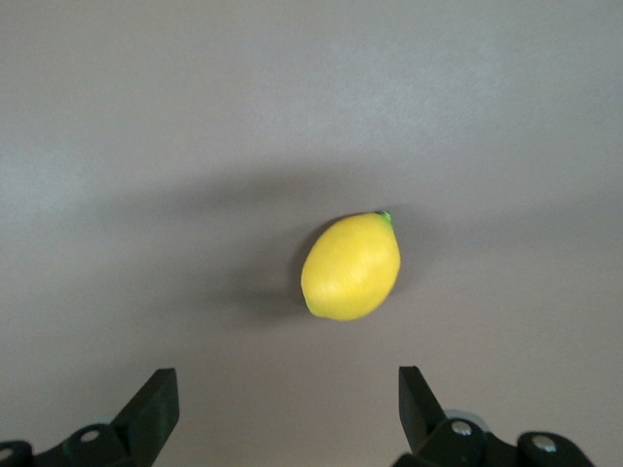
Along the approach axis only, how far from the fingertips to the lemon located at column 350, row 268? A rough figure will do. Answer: 8 centimetres more.
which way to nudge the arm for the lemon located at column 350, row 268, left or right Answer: Right for the lemon located at column 350, row 268.
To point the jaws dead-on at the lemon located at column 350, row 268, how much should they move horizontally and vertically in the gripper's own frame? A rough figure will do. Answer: It's 4 centimetres right and 3 centimetres up.
